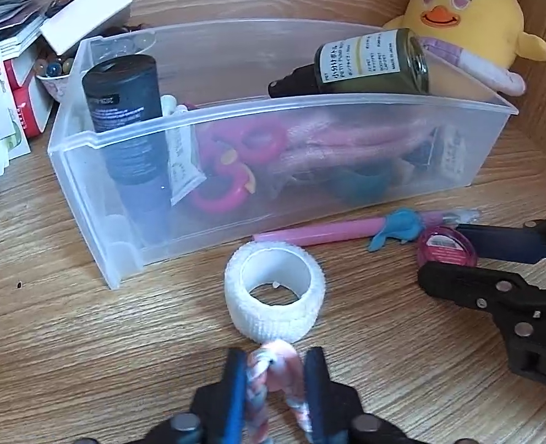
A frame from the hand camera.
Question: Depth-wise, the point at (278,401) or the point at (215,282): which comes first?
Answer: point at (278,401)

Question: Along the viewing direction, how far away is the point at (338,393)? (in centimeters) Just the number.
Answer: 8.4

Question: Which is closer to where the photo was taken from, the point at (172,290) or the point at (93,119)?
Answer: point at (93,119)

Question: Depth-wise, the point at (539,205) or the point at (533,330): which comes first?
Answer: point at (533,330)

